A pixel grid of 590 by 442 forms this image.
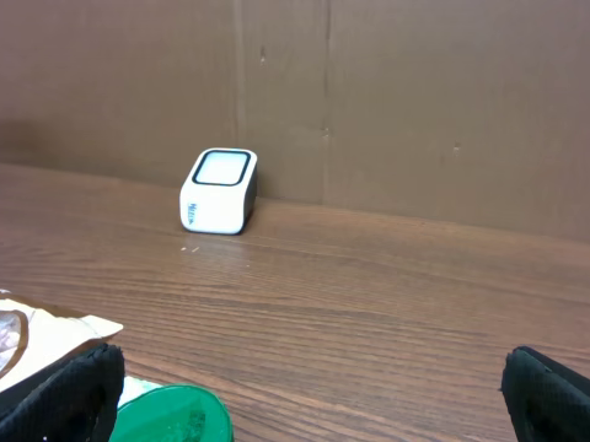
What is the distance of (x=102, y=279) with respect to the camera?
457 mm

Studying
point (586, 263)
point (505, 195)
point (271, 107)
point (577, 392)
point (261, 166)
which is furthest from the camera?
point (261, 166)

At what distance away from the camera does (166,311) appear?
1.334 feet

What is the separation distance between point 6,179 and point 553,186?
91.1cm

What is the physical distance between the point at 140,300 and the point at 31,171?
0.55 m

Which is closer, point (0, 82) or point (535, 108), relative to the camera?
point (535, 108)

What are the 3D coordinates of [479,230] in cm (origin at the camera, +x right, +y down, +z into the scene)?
(27.4, 1.4, 57.5)

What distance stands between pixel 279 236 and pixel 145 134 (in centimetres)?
34.4

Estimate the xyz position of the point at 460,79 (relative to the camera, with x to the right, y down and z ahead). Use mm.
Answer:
(220, -189, 516)

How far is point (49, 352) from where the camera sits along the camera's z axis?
1.066 ft

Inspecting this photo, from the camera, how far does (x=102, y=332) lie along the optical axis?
377 millimetres

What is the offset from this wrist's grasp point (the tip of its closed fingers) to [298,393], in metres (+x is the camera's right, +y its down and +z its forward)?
(-0.002, 0.101, 0.219)

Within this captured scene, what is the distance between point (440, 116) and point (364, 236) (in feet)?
0.65

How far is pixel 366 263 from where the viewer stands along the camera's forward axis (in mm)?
491

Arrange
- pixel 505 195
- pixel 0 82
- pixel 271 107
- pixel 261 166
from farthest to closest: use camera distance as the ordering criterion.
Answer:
1. pixel 0 82
2. pixel 261 166
3. pixel 271 107
4. pixel 505 195

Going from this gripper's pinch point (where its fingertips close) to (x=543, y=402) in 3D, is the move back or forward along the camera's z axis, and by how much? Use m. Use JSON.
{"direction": "back", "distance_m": 0.019}

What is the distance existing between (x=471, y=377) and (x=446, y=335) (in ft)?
0.17

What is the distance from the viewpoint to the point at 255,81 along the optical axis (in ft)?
2.01

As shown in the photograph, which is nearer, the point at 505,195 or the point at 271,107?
the point at 505,195

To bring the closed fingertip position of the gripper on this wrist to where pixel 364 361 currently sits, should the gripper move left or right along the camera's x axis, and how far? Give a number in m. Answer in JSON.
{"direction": "right", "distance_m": 0.056}

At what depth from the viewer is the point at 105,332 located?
377 mm

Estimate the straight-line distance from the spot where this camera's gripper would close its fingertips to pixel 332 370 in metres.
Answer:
0.26

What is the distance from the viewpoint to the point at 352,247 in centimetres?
52.7

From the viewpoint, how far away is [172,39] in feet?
2.08

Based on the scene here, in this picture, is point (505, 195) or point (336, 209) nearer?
point (505, 195)

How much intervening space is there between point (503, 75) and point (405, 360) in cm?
38.7

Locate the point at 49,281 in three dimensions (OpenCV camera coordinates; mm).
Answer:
(-271, 67, 452)
